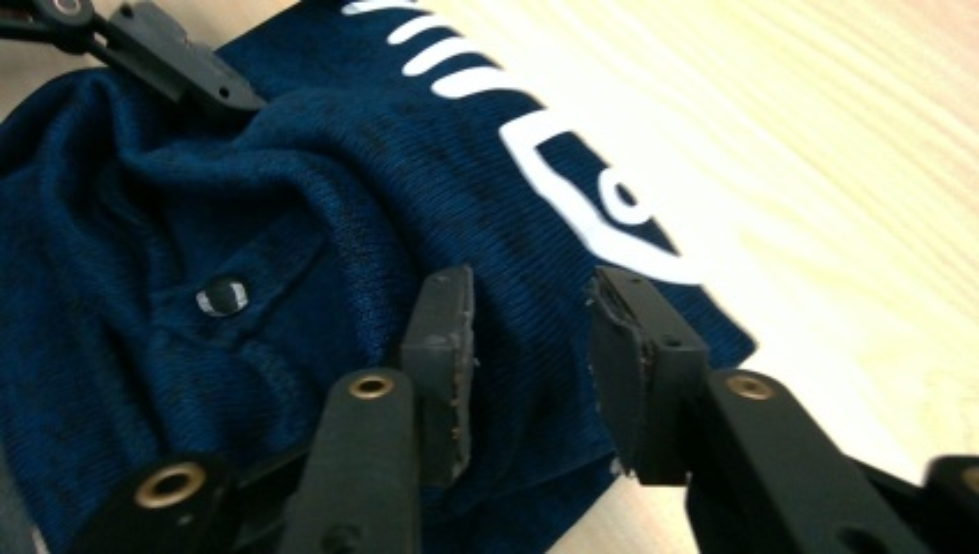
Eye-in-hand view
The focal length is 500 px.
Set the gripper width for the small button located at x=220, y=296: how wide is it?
14 millimeters
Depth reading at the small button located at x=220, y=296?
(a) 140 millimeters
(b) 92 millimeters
(a)
